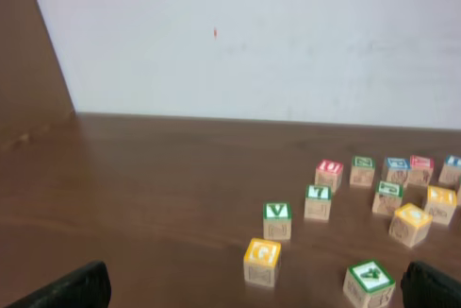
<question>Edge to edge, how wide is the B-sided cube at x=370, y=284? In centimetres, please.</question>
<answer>4.5 centimetres</answer>
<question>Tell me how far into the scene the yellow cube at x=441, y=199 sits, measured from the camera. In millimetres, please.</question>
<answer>350 millimetres</answer>
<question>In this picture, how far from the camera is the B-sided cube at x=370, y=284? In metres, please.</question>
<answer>0.258 metres</answer>
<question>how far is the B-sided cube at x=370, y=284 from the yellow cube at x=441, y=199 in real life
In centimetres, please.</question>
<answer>16.3 centimetres</answer>
